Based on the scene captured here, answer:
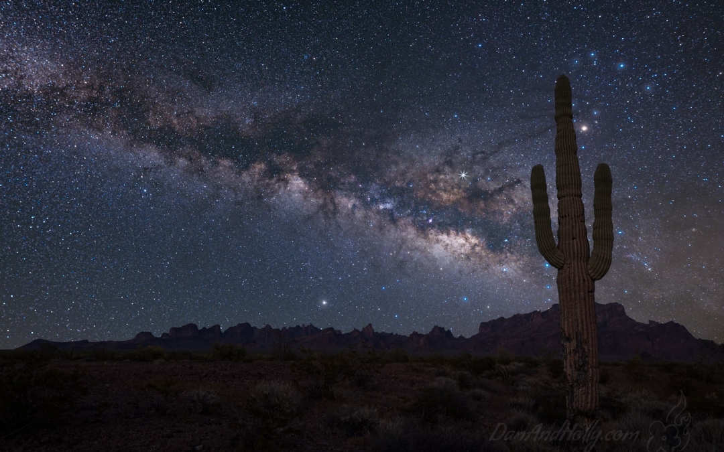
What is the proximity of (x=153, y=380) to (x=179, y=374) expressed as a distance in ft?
15.8

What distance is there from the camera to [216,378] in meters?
15.4

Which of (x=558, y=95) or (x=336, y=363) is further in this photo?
(x=336, y=363)

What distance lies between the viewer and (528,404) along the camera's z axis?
12.2m

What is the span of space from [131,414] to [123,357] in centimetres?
1885

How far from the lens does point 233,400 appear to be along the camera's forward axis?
11641 mm

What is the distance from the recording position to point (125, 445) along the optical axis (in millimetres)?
7145

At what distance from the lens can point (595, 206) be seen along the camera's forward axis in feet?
34.3

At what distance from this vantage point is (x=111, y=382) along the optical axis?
13.2 metres

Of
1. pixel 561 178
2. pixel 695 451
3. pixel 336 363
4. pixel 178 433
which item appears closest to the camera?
pixel 695 451

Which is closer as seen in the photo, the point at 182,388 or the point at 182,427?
the point at 182,427

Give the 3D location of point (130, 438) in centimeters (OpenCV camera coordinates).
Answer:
(-471, 432, 755)

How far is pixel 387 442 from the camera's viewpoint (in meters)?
6.81

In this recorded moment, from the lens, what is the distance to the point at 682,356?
77500mm

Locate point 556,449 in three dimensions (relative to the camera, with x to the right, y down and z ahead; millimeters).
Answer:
(3784, 4366, 7238)

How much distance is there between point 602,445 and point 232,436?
777cm

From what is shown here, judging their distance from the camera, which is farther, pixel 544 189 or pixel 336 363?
pixel 336 363

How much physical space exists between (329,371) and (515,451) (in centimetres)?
776

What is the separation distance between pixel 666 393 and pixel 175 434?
20.1m

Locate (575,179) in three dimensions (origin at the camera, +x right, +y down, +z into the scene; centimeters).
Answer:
(577, -125, 1004)

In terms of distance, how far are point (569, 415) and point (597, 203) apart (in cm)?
567

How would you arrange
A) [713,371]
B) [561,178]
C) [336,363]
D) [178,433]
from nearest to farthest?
[178,433]
[561,178]
[336,363]
[713,371]

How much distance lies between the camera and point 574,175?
10070 mm
